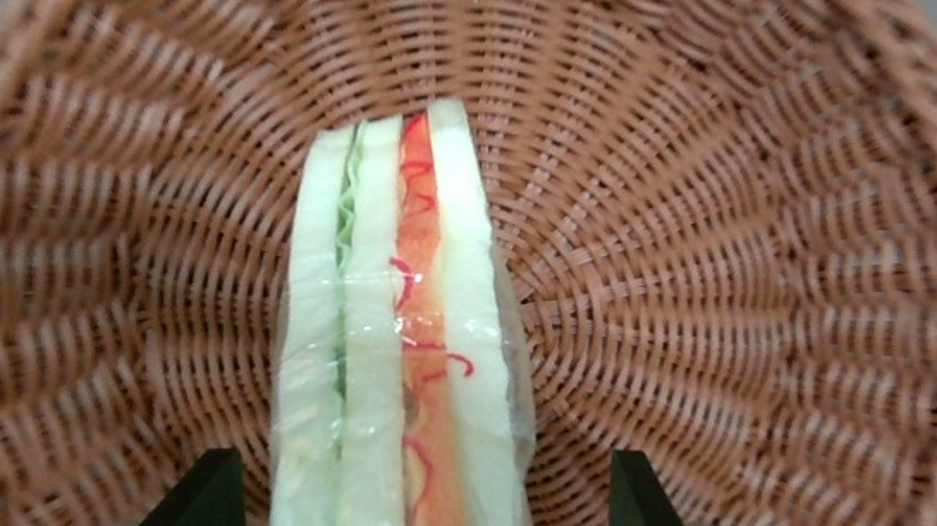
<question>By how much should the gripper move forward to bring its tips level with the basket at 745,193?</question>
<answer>Approximately 6.2cm</answer>
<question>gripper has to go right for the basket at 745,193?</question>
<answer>Yes</answer>
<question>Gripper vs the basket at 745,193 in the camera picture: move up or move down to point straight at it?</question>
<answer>Up</answer>
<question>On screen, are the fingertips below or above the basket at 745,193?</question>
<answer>Below</answer>
